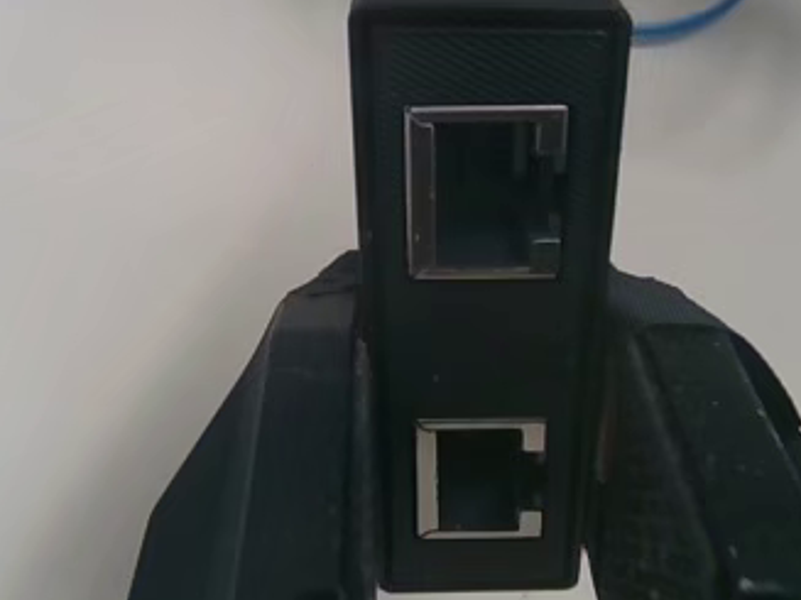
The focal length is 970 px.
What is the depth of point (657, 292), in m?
0.083
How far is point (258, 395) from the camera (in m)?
0.071
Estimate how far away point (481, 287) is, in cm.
7.8
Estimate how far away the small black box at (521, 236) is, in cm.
7.8
